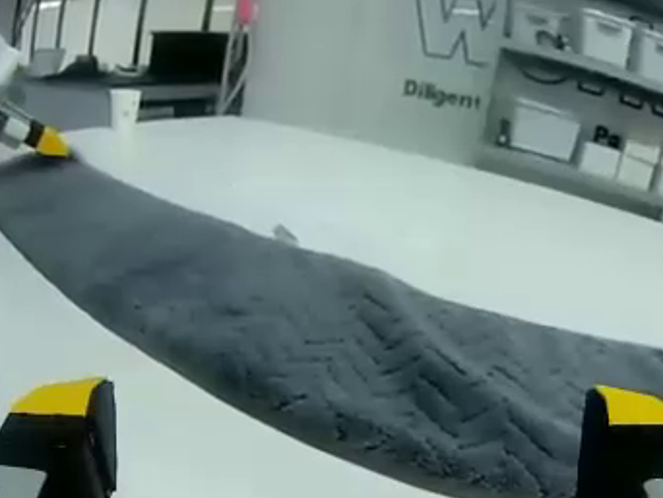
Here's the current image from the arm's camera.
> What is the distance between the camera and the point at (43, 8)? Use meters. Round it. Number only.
4.17
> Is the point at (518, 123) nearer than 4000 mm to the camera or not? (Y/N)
Y.
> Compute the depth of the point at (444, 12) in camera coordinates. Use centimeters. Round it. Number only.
224
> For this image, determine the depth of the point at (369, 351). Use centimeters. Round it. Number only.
24
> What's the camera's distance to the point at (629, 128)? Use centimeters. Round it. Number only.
200
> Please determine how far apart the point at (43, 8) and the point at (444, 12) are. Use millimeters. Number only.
5740
